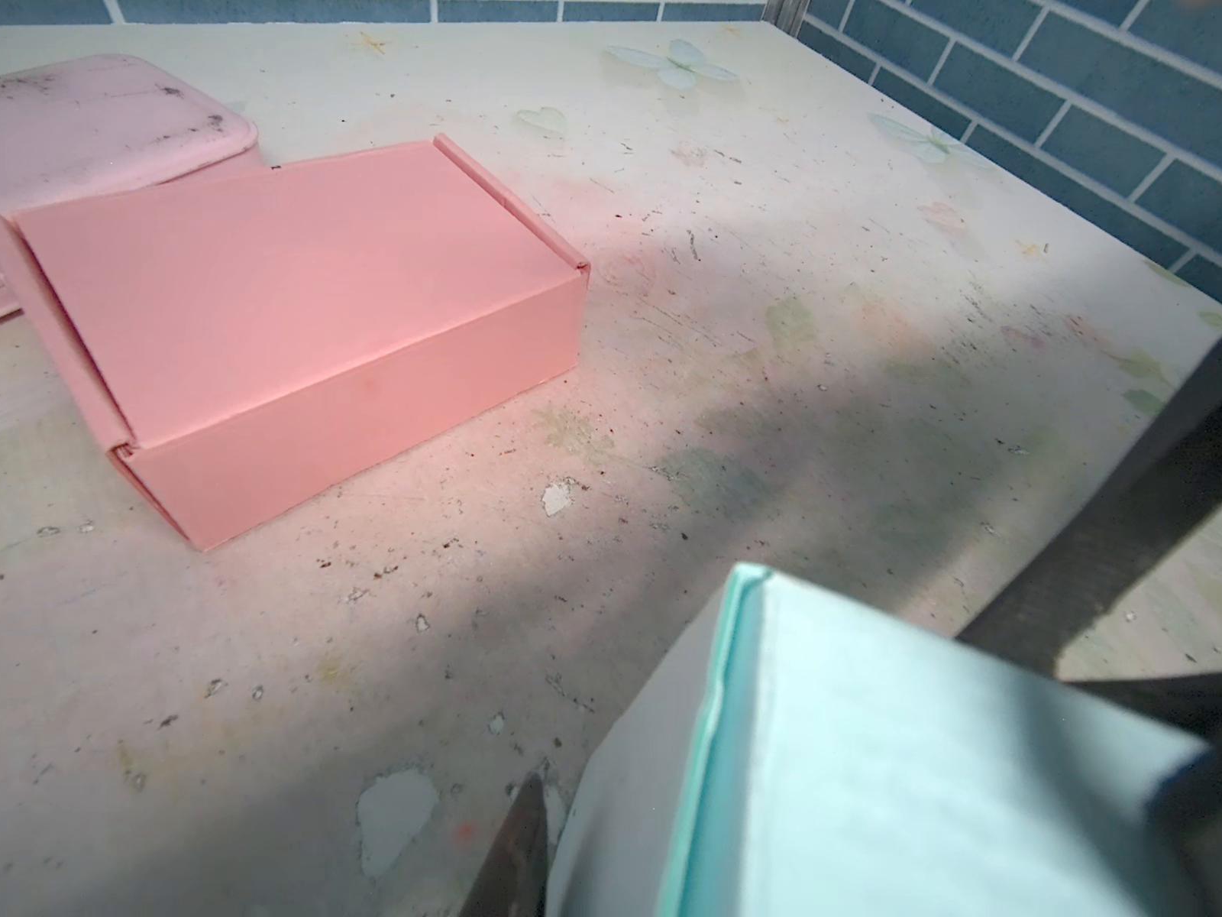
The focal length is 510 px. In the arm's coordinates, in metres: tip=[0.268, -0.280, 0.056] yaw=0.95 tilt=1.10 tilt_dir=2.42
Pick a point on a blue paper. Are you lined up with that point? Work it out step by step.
Blue paper: at (876, 755)
Spot straight below the gripper: (555, 831)
Offset right in the image: about 0.025 m
Offset up in the image: about -0.002 m
Image right, in the arm's axes = (cos(yaw), sin(yaw)) = (cos(0.95), sin(0.95)) = (0.582, 0.813)
Image up, in the arm's axes = (-sin(yaw), cos(yaw)) = (-0.813, 0.582)
Move = offset right * image right + offset up * image up = 0.025 * (0.582, 0.813) + (-0.002) * (-0.813, 0.582) = (0.016, 0.019) m
Goal = tip + move = (0.268, -0.280) + (0.016, 0.019) = (0.284, -0.261) m
Distance to move = sqrt(0.016^2 + 0.019^2) = 0.025 m
Lined up (within 0.02 m)? 0.025 >= 0.02, so no
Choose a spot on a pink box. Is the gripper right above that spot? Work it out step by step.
Pink box: at (313, 318)
Spot straight below the gripper: (555, 831)
Offset right in the image: about -0.085 m
Offset up in the image: about 0.119 m
Image right, in the arm's axes = (cos(yaw), sin(yaw)) = (cos(0.95), sin(0.95)) = (0.582, 0.813)
Image up, in the arm's axes = (-sin(yaw), cos(yaw)) = (-0.813, 0.582)
Move = offset right * image right + offset up * image up = -0.085 * (0.582, 0.813) + 0.119 * (-0.813, 0.582) = (-0.146, 0.000) m
Goal = tip + move = (0.268, -0.280) + (-0.146, 0.000) = (0.122, -0.280) m
Distance to move = sqrt((-0.146)^2 + 0.000^2) = 0.146 m
Lined up (within 0.02 m)? 0.146 >= 0.02, so no
